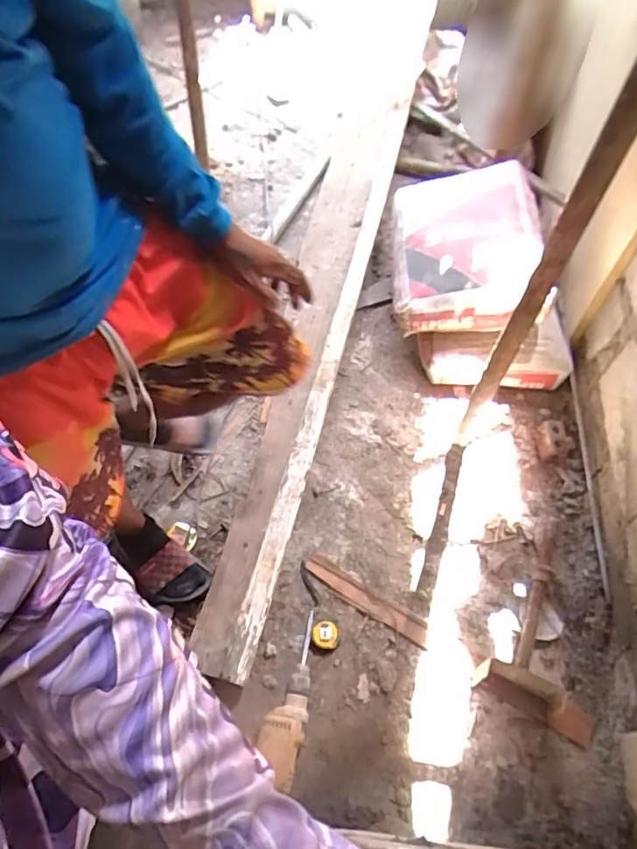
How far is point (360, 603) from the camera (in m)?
1.274
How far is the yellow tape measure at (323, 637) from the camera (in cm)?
121.6
